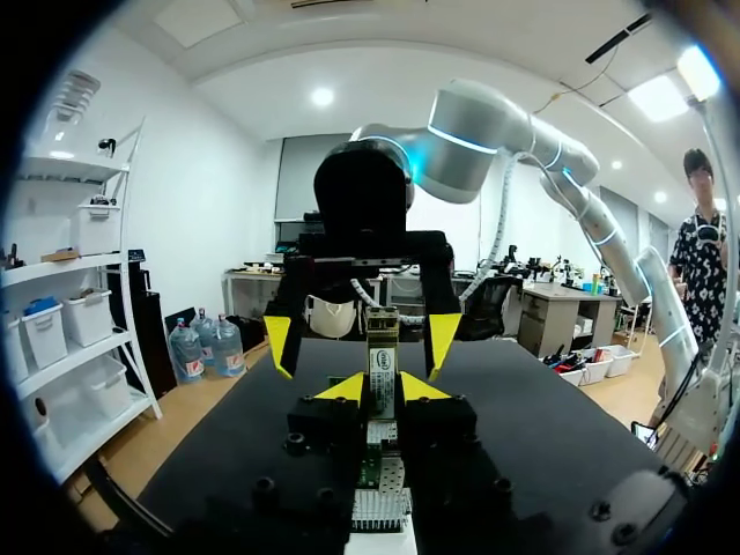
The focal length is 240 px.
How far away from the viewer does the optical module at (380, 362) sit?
Around 0.11 m.
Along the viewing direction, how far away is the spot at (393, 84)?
It's 1.70 m away.
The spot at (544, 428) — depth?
About 0.27 m.
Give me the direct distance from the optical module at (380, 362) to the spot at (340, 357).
Just about 0.47 m.
